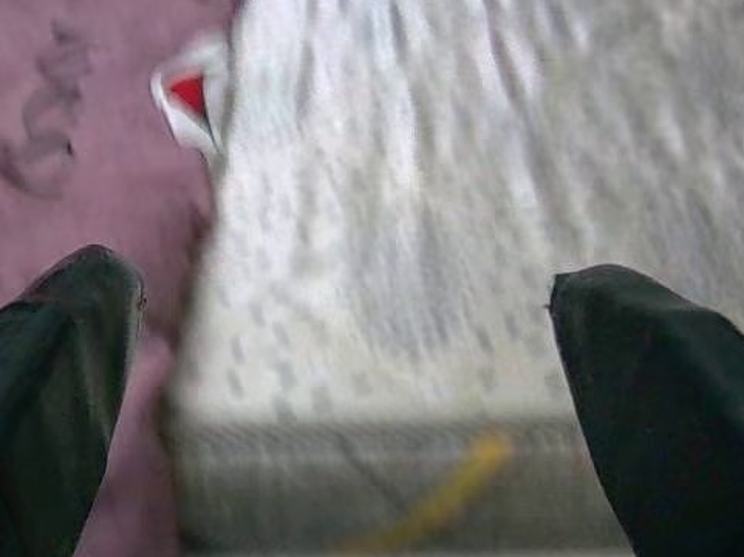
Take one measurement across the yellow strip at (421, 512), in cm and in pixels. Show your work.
True span ≈ 7.6 cm
Edges: (368, 554), (509, 445)
Apparent span = √((509 - 368)² + (554 - 445)²) = 178 px
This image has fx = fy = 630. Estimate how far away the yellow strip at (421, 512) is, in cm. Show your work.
Distance = focal length × true span / apparent span = 630 × 7.6 / 178 = 26.9 cm
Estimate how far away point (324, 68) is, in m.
0.46
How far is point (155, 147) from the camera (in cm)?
35.3
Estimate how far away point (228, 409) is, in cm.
26.5
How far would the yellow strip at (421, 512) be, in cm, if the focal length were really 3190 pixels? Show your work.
Distance = focal length × true span / apparent span = 3190 × 7.6 / 178 = 136.2 cm
